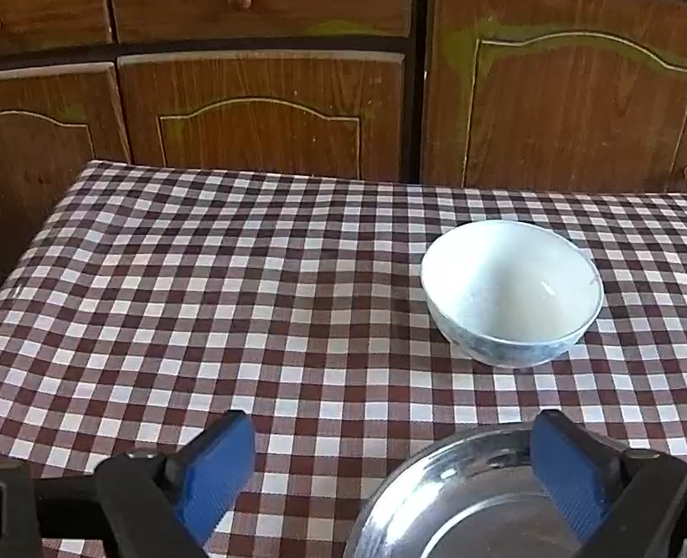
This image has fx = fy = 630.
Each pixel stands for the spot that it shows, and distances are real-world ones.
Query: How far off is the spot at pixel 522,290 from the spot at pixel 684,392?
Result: I get 155 millimetres.
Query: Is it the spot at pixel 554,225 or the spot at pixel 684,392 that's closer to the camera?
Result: That would be the spot at pixel 684,392.
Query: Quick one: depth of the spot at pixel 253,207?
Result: 626 millimetres or so.
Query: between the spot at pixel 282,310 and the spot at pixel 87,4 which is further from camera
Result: Looks like the spot at pixel 87,4.
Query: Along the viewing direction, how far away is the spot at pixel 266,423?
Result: 420 millimetres or so.
